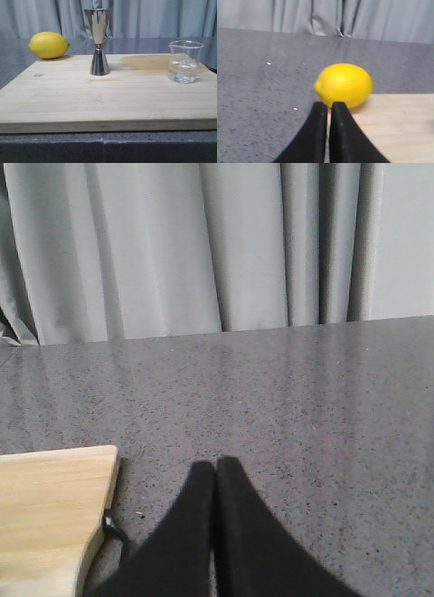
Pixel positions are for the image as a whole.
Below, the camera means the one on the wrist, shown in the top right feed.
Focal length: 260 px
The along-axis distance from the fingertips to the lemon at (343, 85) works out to 8 inches.
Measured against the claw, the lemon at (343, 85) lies right.
